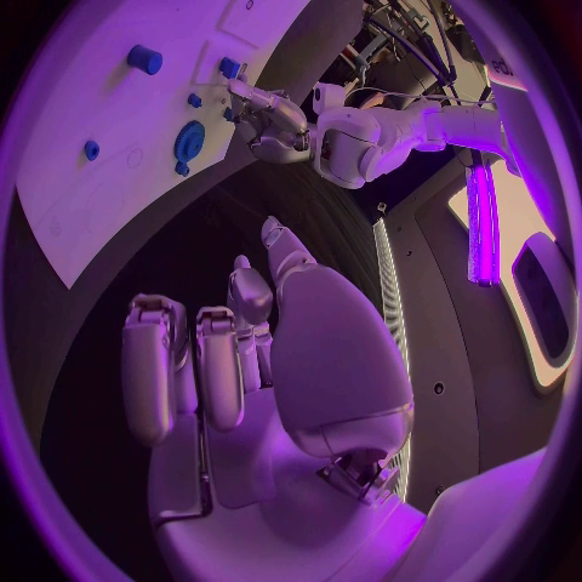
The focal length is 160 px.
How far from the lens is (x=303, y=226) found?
1178 millimetres

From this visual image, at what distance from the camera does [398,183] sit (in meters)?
2.071

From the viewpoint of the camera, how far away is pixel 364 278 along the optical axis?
1583 mm

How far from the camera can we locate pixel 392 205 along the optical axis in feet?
7.516

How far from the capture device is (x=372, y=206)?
7.937ft

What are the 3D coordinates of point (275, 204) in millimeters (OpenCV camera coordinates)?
(-70, -470, 1046)

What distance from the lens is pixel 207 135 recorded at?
23.0 centimetres

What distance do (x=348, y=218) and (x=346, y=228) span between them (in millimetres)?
270

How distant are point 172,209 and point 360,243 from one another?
6.551 ft

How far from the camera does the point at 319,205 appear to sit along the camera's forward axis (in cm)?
148.2

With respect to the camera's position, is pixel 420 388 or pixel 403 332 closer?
pixel 420 388

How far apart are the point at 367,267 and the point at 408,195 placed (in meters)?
1.532

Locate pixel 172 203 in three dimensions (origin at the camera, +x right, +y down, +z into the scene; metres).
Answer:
(-0.239, -0.149, 0.277)

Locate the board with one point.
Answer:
(86, 73)

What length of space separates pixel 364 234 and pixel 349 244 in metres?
0.695

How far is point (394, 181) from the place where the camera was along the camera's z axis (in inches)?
81.60

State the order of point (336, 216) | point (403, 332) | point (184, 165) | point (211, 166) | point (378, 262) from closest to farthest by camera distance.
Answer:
point (184, 165), point (211, 166), point (403, 332), point (336, 216), point (378, 262)

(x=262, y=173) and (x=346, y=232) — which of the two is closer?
(x=262, y=173)
